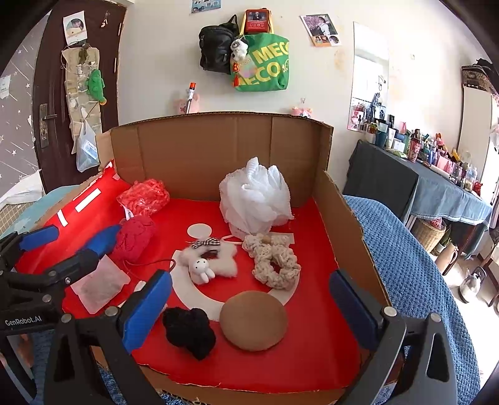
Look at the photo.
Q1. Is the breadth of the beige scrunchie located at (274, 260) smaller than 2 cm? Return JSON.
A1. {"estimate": false}

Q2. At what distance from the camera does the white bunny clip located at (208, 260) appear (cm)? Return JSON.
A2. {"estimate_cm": 18.0}

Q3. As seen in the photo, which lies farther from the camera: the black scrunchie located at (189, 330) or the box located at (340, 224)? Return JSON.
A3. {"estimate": "box"}

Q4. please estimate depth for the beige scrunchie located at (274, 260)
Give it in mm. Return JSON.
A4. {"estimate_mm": 181}

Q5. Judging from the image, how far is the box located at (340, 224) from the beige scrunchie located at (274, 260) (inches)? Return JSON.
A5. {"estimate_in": 2.8}

